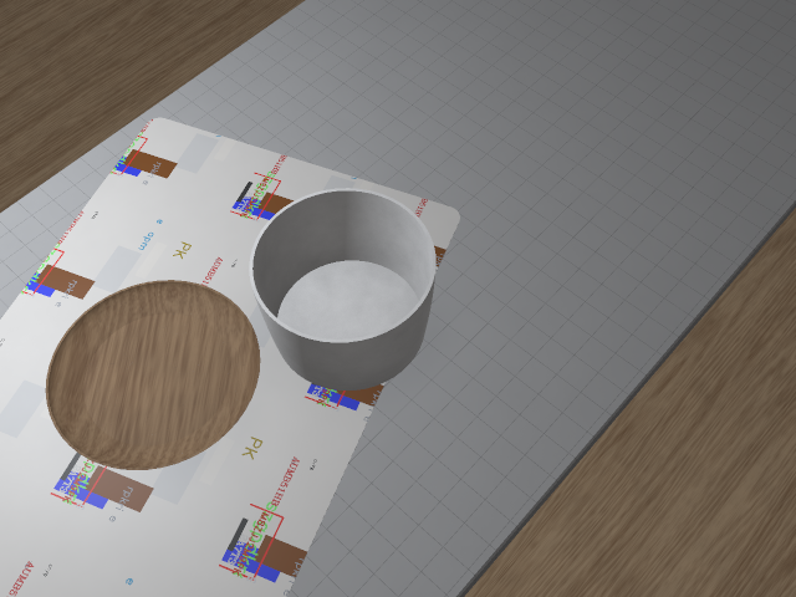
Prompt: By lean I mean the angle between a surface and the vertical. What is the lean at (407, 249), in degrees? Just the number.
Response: 4

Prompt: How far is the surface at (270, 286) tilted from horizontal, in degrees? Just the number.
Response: 85

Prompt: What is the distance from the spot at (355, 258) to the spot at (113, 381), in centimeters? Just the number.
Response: 26

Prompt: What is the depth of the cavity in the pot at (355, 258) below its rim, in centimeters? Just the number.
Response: 10

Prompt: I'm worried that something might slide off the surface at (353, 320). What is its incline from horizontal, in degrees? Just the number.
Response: 0

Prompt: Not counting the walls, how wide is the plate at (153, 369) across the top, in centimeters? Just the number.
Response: 19

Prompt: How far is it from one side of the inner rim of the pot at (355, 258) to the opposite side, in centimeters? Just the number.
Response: 16

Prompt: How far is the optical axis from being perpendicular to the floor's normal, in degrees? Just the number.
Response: 58

